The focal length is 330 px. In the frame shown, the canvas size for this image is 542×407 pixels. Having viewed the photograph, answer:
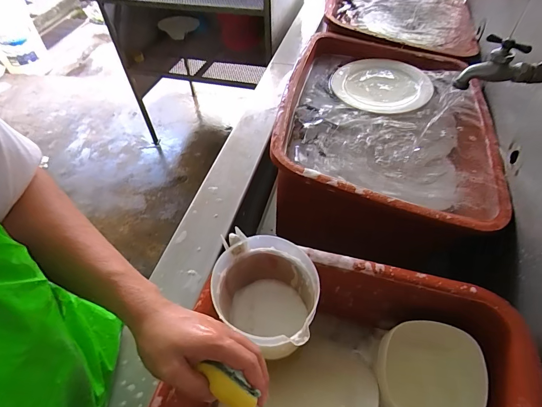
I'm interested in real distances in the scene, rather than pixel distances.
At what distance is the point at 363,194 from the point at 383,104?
296 mm

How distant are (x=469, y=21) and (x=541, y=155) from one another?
65.2 centimetres

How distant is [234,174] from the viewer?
729 millimetres

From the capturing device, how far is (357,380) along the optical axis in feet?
1.692

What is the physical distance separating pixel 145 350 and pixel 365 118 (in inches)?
24.27

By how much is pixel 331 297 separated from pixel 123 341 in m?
0.341

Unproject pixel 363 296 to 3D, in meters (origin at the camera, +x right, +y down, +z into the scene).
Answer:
(0.145, 0.146, 0.513)

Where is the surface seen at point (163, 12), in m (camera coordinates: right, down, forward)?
(-0.576, -1.019, 1.742)

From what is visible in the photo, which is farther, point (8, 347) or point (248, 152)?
point (248, 152)

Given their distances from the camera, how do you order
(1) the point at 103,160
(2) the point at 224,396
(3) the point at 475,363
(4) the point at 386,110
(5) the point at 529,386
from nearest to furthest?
(2) the point at 224,396 → (5) the point at 529,386 → (3) the point at 475,363 → (4) the point at 386,110 → (1) the point at 103,160

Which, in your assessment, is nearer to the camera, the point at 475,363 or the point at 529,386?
the point at 529,386

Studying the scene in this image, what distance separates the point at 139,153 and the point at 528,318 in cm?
188.4

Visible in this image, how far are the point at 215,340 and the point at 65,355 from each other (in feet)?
0.430

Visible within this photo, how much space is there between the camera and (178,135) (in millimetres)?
1956

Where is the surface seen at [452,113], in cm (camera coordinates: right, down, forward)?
(40.1, -19.8, 71.8)

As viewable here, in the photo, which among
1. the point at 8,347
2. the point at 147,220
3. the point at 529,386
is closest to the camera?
the point at 8,347

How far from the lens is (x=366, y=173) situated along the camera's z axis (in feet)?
2.035

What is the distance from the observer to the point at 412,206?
540 mm

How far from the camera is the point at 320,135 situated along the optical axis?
0.689 meters

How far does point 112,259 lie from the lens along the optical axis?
1.201 feet

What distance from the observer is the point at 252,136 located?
0.813 meters

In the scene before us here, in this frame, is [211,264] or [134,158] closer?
[211,264]

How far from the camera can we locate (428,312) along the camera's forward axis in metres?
0.494
